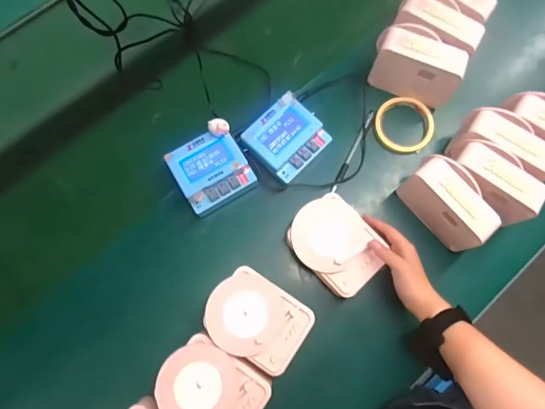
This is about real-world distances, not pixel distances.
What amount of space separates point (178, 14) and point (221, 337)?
1.749ft

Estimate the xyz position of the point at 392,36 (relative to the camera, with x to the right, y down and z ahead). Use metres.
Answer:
(0.171, -0.239, 0.534)

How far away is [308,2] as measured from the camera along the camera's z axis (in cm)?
71.0

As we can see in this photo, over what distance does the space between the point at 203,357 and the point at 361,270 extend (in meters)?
0.237

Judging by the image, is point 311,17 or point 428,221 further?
point 311,17

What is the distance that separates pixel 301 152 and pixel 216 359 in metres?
0.308

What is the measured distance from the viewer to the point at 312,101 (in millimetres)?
609

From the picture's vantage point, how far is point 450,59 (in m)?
0.525

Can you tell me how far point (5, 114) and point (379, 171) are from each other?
66.8cm

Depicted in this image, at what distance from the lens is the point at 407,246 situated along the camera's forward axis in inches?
19.90

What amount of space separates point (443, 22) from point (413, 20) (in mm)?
44

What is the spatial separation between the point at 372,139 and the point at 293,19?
27.7 cm

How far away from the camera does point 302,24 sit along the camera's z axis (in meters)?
0.693

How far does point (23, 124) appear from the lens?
73.2cm

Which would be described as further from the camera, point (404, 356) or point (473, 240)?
point (404, 356)

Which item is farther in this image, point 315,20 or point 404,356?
point 315,20

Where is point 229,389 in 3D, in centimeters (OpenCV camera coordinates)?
(-5.3, 23.3, 48.8)

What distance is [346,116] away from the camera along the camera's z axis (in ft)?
2.015

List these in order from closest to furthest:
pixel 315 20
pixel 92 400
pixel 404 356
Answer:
pixel 404 356 < pixel 315 20 < pixel 92 400

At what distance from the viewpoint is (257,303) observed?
512 mm

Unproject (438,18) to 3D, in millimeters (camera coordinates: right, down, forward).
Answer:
(240, -267, 538)

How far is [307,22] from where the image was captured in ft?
2.279

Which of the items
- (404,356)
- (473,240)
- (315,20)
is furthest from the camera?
(315,20)
